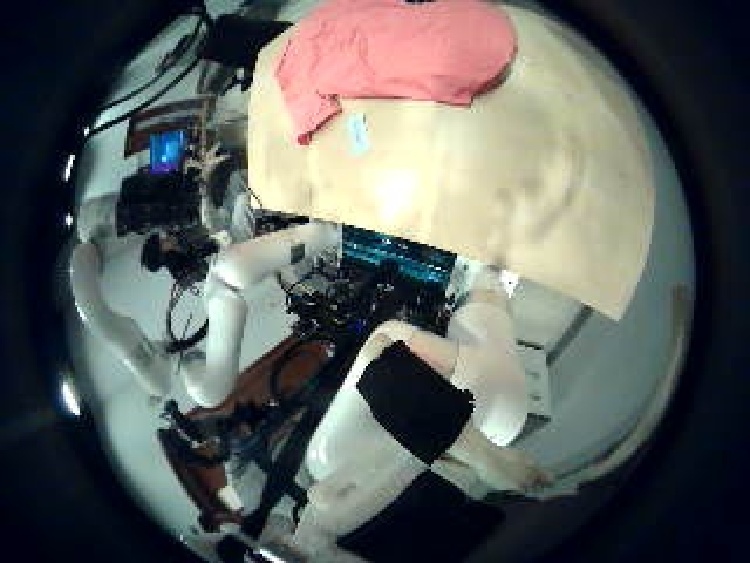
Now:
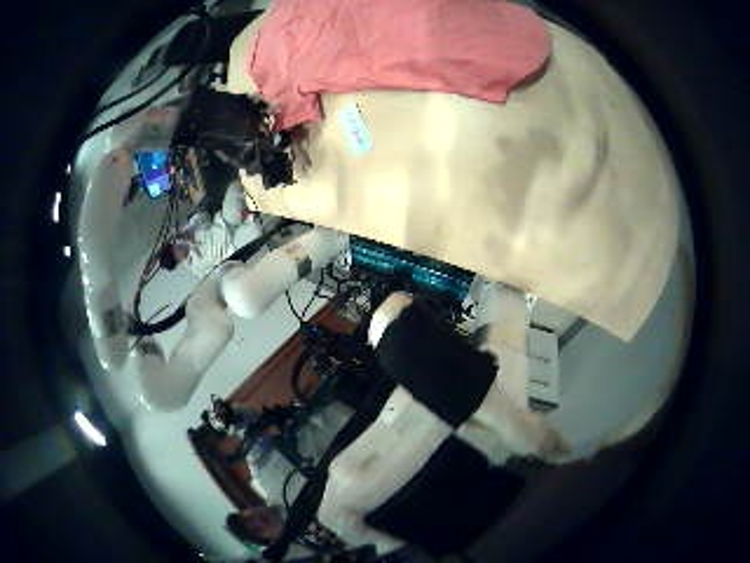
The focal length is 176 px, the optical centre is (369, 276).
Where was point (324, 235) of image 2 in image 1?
[319, 228]
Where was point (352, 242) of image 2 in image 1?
[345, 237]
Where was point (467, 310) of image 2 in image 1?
[450, 299]
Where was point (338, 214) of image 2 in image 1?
[335, 206]
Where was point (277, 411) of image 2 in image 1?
[250, 407]
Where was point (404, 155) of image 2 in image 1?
[394, 153]
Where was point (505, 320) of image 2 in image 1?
[484, 288]
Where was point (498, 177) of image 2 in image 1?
[469, 166]
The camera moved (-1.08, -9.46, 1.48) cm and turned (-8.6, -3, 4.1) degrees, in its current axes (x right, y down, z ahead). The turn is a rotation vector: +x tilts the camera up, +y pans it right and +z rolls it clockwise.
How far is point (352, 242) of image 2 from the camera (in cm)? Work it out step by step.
In image 1: (345, 237)
Lens distortion: small
Corrected for the turn = (345, 237) rotated by (8.6, 3, -4.1) degrees = (350, 210)
Disparity in y = 210 - 242 = -32 px
Pixels from centre = 210 - 276 = -66 px
Depth = (focal length * move down - pixels from centre * move ahead) / disparity = (176 * (-9.46) - (-66) * 1.48) / (-32) = (-1664.96 - (-97.68)) / (-32) = -1567.28 / (-32) = 49.0 cm
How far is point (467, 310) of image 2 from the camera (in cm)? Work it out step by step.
In image 1: (450, 299)
Lens distortion: too large to triangulate
Estimated depth: about 38.1 cm
